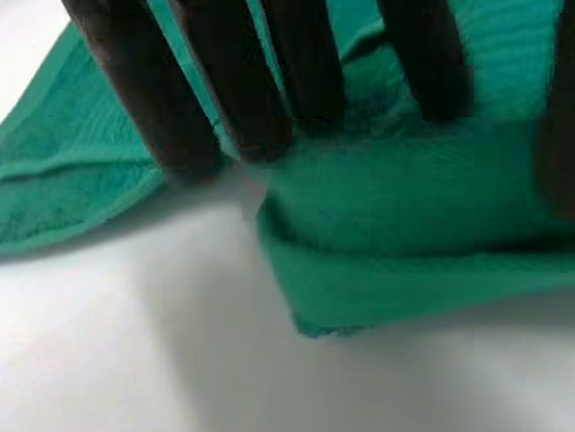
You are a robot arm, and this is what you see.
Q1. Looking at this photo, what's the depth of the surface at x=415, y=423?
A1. 139mm

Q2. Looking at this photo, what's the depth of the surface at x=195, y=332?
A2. 185mm

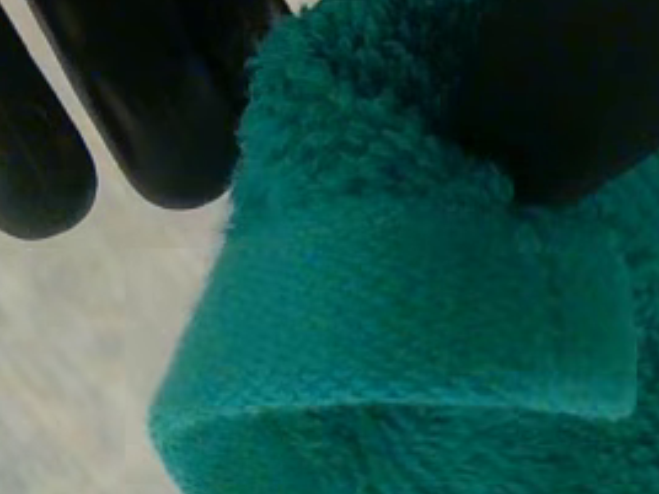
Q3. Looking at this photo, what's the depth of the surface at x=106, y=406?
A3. 699mm

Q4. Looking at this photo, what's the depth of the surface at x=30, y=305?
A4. 680mm

